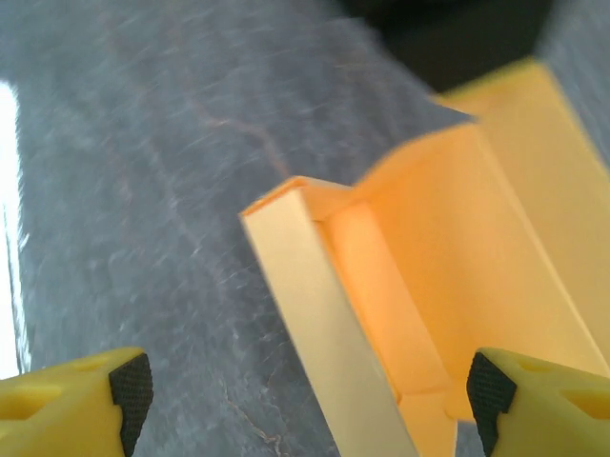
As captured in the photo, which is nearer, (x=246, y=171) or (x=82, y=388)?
(x=82, y=388)

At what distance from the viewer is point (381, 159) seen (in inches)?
12.38

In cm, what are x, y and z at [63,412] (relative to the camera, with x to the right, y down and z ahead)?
(-4.2, 3.2, 6.2)

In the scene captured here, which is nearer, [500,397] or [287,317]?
[500,397]

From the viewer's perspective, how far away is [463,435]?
1.002 ft

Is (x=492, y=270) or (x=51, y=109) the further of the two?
(x=51, y=109)

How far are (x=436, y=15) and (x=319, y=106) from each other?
19.1cm

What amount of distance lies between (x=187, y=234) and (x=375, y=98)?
0.634ft

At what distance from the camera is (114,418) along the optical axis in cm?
7.7

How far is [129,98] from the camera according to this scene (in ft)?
0.82

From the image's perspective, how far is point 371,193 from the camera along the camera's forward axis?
239 mm

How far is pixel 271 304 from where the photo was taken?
26.6cm

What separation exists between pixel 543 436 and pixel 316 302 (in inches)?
4.62

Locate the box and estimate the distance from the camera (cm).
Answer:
(334, 333), 17.4 cm

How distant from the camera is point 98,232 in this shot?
23.4cm

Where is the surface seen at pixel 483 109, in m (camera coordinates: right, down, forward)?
(0.083, -0.055, 0.176)

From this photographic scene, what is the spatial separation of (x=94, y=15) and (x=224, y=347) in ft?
0.79

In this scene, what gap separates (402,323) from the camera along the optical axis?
25.3 centimetres
